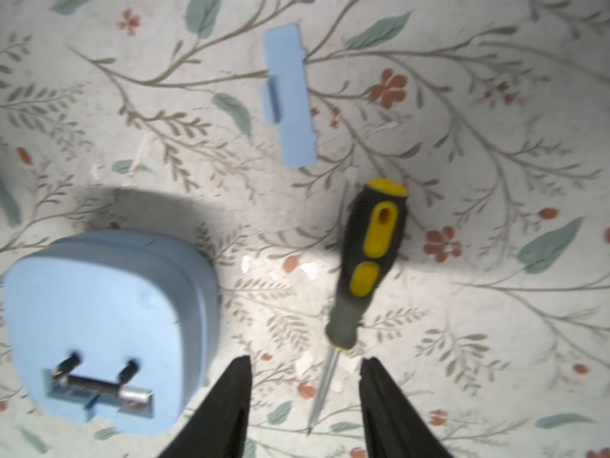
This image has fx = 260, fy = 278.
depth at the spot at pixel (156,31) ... 12.3cm
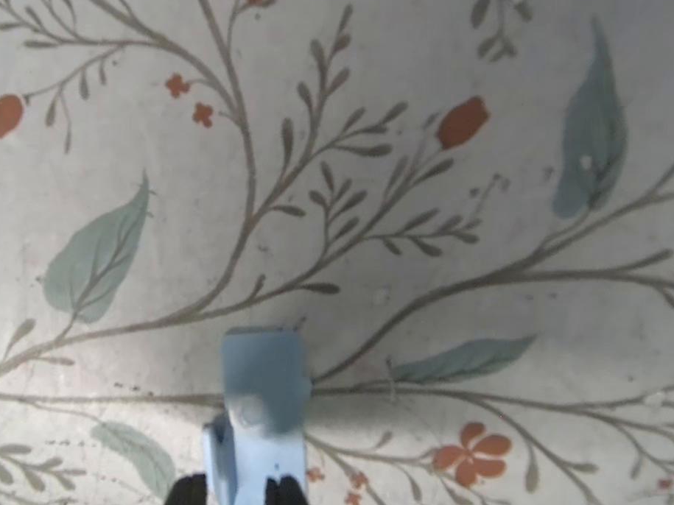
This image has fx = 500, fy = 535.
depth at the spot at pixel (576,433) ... 12.6cm
